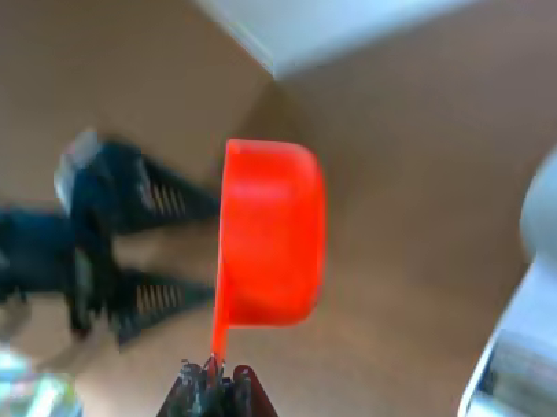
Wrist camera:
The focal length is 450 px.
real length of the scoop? 4.8 cm
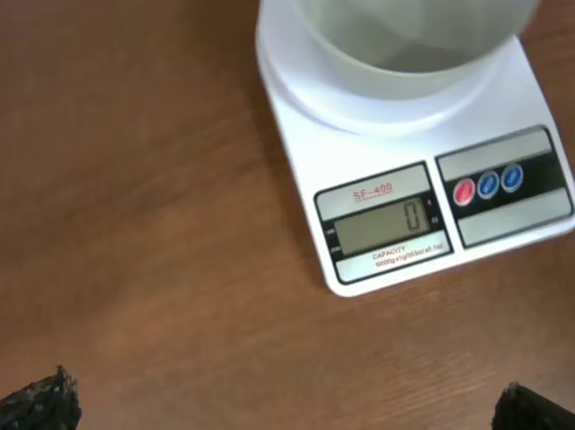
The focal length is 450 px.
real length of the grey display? 5.1 cm
